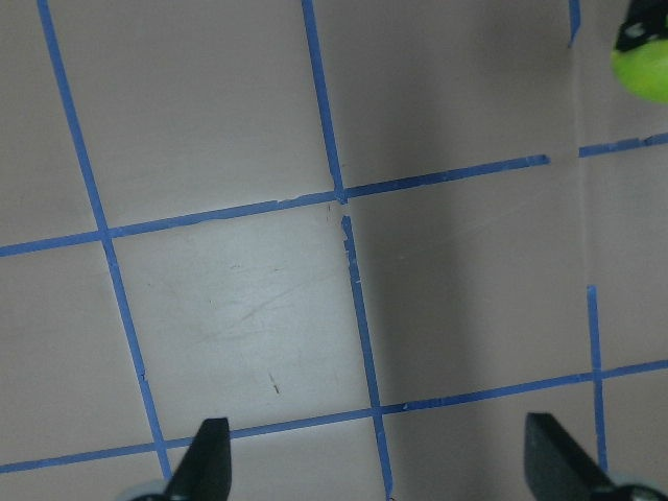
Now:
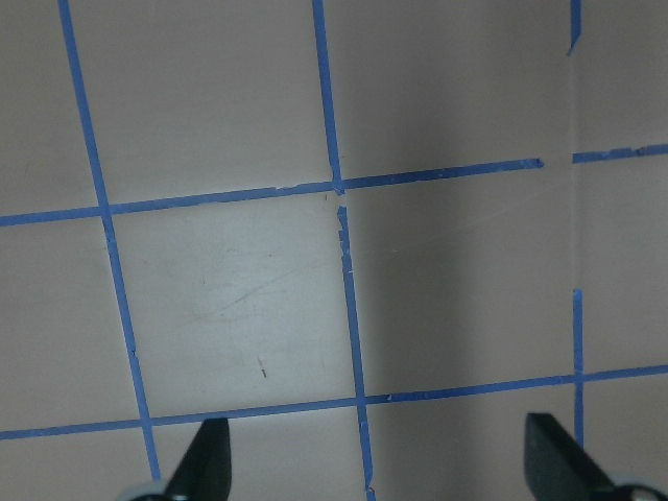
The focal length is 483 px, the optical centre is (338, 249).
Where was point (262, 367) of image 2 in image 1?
[274, 384]
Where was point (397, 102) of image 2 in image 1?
[395, 106]
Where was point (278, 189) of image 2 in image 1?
[279, 202]
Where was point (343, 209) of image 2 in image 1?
[348, 218]
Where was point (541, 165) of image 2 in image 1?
[547, 161]
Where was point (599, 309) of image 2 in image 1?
[615, 304]
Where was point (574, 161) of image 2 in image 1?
[581, 155]
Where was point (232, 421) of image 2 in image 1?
[247, 438]
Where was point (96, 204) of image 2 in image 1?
[95, 228]
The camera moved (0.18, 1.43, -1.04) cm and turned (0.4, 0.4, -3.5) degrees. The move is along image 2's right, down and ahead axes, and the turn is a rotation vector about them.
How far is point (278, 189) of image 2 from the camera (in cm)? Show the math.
In image 1: (279, 202)
Lens distortion: small
Corrected for the turn = (279, 202) rotated by (-0.4, -0.4, 3.5) degrees = (278, 202)
Shift in y = 202 − 189 = 13 px
Pixels from centre = 202 − 249 = -47 px
Depth = (focal length × move down − pixels from centre × move ahead) / shift = (483 × 1.43 − (-47) × (-1.04)) / 13 = (690.69 − 48.88) / 13 = 641.81 / 13 = 49.4 cm
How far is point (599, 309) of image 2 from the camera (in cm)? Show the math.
In image 1: (615, 304)
Lens distortion: small
Corrected for the turn = (615, 304) rotated by (-0.4, -0.4, 3.5) degrees = (607, 324)
Shift in y = 324 − 309 = 15 px
Pixels from centre = 324 − 249 = 75 px
Depth = (focal length × move down − pixels from centre × move ahead) / shift = (483 × 1.43 − 75 × (-1.04)) / 15 = (690.69 − (-78)) / 15 = 768.69 / 15 = 51.2 cm
